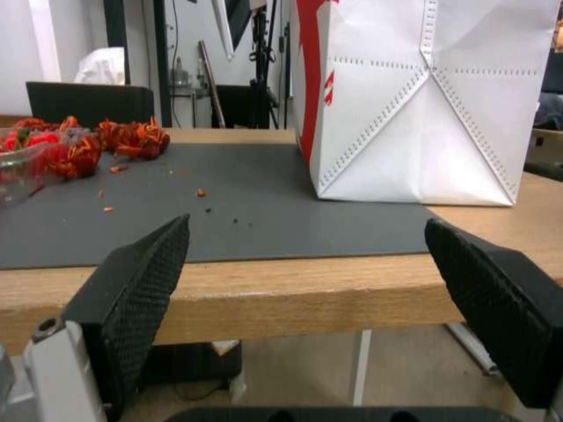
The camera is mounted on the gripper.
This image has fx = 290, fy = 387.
Q: Check whether the distance from the camera to the surface at (429,124) is below 100 millimetres. Return a boolean.
A: False
Q: Does the surface at (46,152) or the surface at (98,170) sit farther from the camera?
A: The surface at (98,170) is further.
Q: Give the depth of the surface at (36,256) relative to the camera.
A: That's 167 millimetres.
Q: what depth is the surface at (285,200) at
A: Approximately 258 millimetres.
Q: How far is the surface at (329,368) from me, looking through this camera?
A: 1216 millimetres.
Q: So is the surface at (112,112) further from the camera than 2000 millimetres, would you say? Return a boolean.
A: False
Q: Estimate the distance that separates the surface at (329,368) and the surface at (46,152).
A: They're about 1168 millimetres apart.
Q: How distant is the surface at (285,200) from the surface at (112,112)?
A: Roughly 565 millimetres in a straight line.
